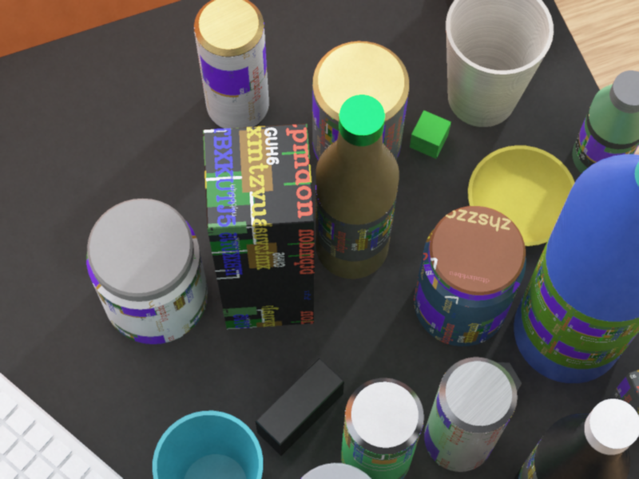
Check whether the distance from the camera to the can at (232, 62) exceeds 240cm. nope
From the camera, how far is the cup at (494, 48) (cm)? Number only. 110.5
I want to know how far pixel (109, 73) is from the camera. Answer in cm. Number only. 113.2
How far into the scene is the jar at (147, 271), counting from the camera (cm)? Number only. 94.6
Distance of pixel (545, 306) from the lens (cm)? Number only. 93.2
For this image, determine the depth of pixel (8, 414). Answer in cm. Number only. 100.5
